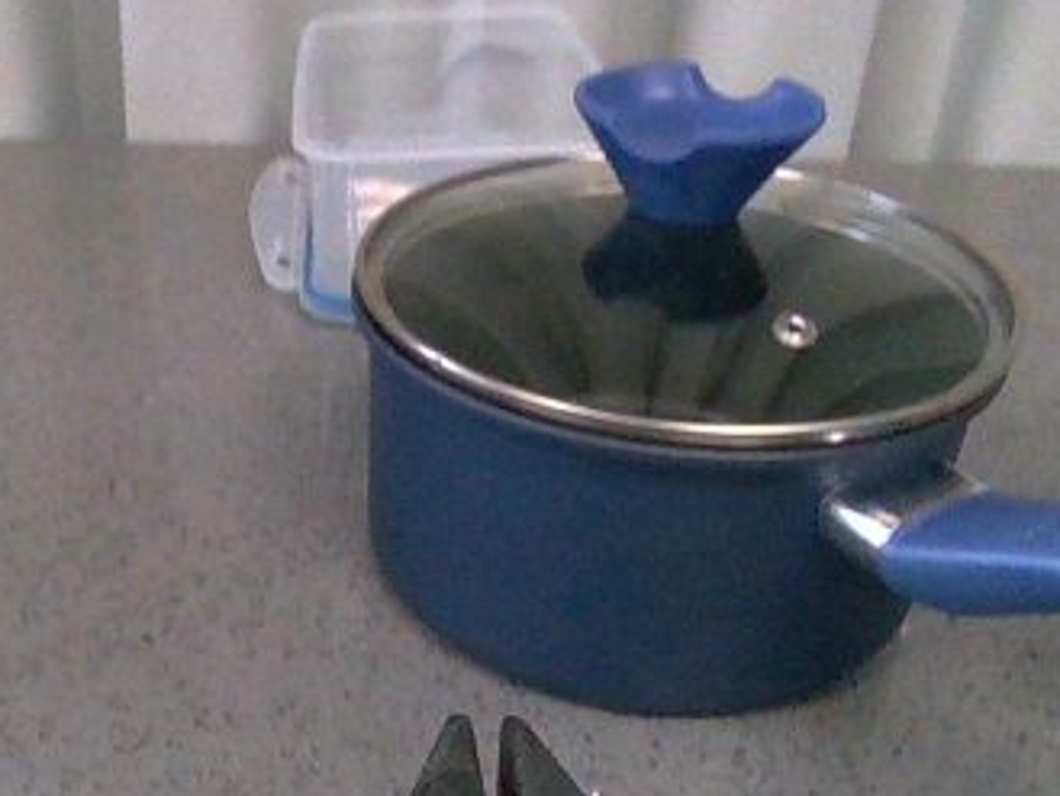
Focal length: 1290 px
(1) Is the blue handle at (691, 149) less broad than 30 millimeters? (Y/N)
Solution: N
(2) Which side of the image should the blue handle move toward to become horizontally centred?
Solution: Left
